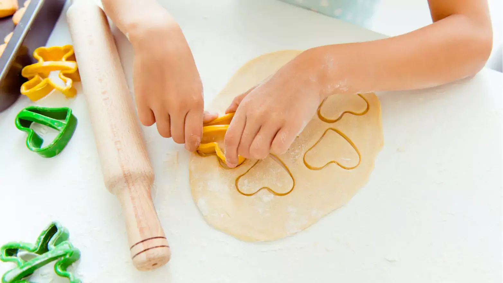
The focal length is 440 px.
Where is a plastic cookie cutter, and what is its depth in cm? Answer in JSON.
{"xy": [50, 121], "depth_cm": 44.1}
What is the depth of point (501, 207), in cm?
40.2
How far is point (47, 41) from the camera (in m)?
0.510
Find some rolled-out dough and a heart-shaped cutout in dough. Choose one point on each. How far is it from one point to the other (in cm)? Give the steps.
Rolled-out dough: pixel (305, 162), depth: about 42.0 cm
Heart-shaped cutout in dough: pixel (266, 178), depth: about 41.3 cm
Gap in the image plane: about 4.0 cm
Depth gap = 42.0 - 41.3 = 0.7 cm
Total distance = sqrt(gap in the image plane^2 + depth gap^2) = sqrt(4.0^2 + 0.7^2) = 4.1 cm
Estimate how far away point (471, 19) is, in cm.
42.2
